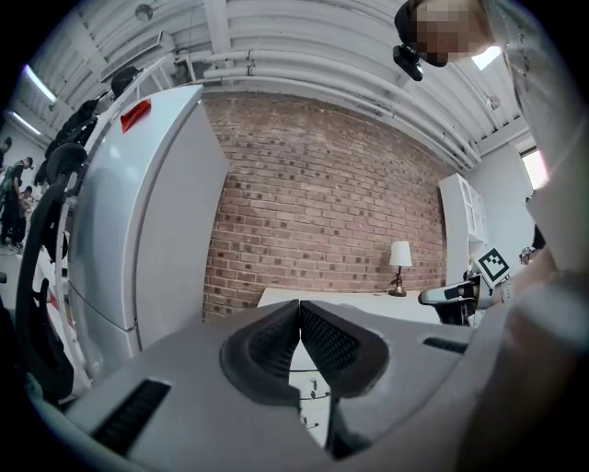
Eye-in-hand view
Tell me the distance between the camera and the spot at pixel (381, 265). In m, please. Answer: 0.934
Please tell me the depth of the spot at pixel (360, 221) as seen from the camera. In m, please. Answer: 0.955
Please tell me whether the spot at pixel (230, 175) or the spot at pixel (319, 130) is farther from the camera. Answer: spot at pixel (319, 130)
